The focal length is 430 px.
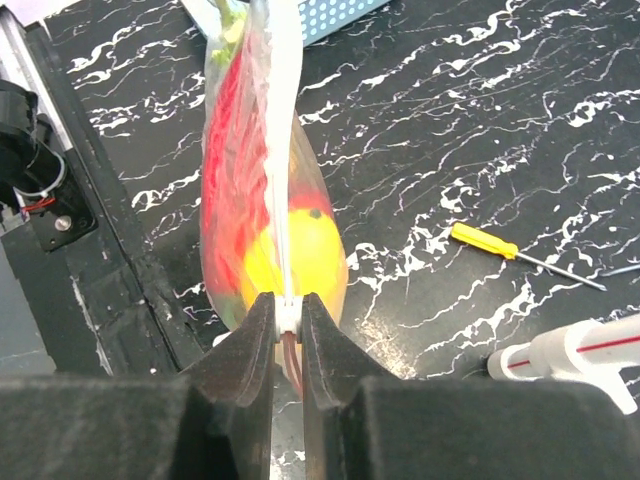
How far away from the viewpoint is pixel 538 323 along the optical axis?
0.451 m

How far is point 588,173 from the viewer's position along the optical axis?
0.509 m

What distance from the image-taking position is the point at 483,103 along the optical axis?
1.798 ft

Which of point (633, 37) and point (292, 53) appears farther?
point (633, 37)

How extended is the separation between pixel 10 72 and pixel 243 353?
2.370 feet

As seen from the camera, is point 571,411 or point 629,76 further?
point 629,76

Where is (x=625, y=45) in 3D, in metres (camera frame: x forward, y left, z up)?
(0.572, -0.387, 0.247)

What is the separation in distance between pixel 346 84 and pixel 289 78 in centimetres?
41.7

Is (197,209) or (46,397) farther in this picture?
(197,209)

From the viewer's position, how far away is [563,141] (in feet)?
1.722

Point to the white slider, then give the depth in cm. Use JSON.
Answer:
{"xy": [289, 305], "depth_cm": 13.7}

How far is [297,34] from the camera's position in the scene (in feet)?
0.584

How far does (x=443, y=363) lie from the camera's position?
1.442 ft

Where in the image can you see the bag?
(255,190)

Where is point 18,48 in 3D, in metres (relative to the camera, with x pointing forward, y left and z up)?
(0.616, 0.450, 0.286)

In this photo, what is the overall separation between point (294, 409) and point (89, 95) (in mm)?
491

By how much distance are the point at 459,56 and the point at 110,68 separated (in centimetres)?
47.6

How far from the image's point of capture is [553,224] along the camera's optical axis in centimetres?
48.9

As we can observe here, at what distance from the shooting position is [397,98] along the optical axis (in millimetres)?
555
